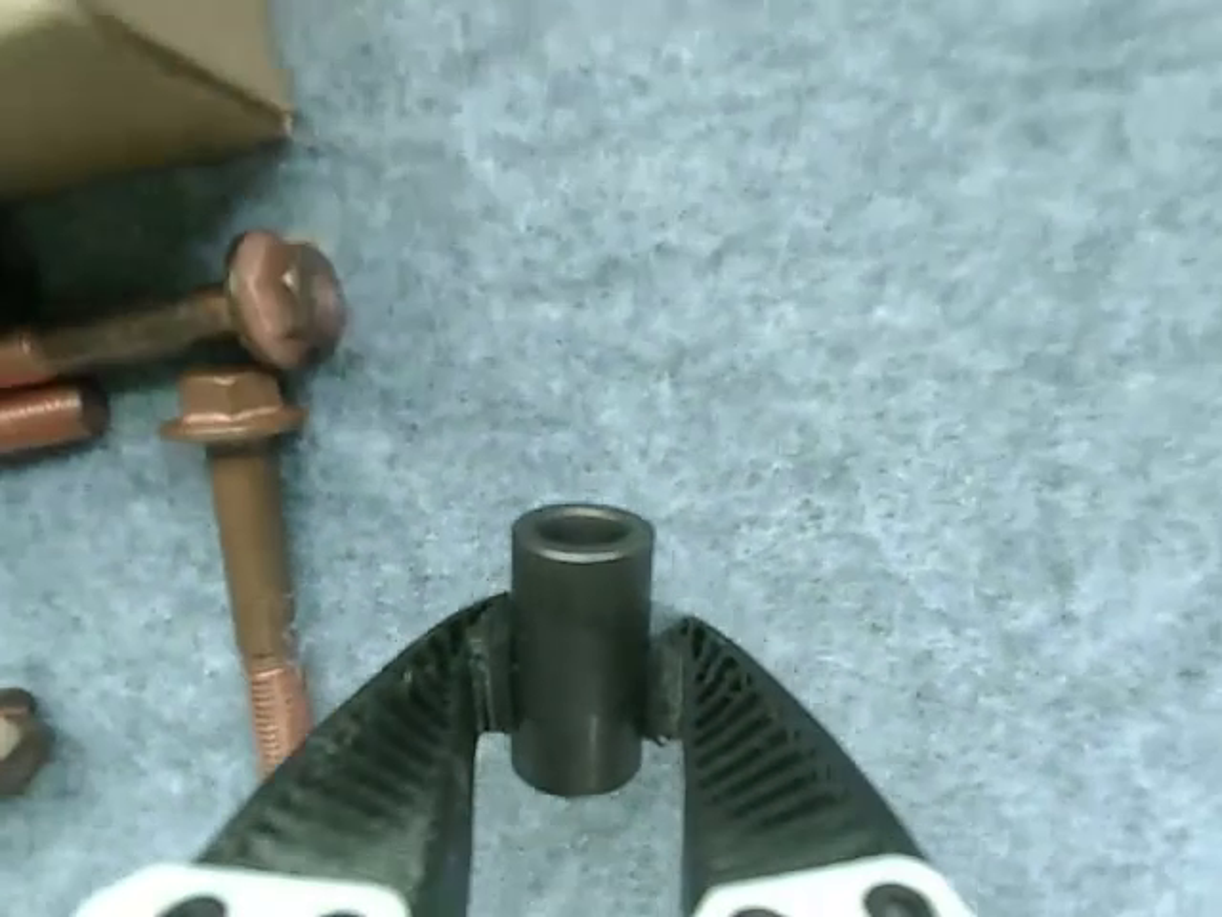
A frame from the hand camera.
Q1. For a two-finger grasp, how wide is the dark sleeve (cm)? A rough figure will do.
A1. About 2cm

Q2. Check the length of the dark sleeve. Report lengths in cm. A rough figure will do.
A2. About 4cm

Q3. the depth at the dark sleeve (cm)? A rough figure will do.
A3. About 11cm

